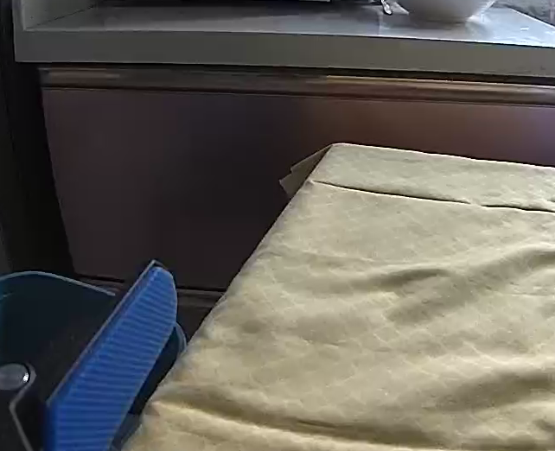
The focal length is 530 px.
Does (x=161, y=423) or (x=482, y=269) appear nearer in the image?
(x=161, y=423)

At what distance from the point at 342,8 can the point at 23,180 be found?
53.8 centimetres

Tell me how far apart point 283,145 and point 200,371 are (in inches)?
16.96

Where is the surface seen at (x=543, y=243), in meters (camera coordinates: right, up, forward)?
(0.178, -0.018, 0.331)

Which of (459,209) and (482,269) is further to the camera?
(459,209)

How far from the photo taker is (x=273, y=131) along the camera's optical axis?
636mm

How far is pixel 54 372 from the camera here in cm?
8.2

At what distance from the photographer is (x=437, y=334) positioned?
0.269m

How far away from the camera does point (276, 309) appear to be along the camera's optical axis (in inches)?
11.41

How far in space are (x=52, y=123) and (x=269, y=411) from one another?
1.854ft

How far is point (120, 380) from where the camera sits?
0.095 meters

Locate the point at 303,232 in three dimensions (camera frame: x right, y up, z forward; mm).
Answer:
(18, -5, 360)

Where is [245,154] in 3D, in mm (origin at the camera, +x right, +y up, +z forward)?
(-39, 87, 654)

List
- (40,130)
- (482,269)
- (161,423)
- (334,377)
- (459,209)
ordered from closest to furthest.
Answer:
(161,423)
(334,377)
(482,269)
(459,209)
(40,130)

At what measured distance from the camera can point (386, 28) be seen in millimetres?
626

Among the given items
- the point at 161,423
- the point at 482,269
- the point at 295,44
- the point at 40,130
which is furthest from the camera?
the point at 40,130

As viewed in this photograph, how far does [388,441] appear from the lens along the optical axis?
21.1cm

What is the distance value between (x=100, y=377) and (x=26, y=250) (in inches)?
27.55

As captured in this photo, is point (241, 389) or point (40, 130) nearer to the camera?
point (241, 389)

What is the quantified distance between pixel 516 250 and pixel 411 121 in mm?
324

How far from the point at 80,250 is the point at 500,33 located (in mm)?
674

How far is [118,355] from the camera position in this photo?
0.313 feet

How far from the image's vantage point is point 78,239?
0.752m
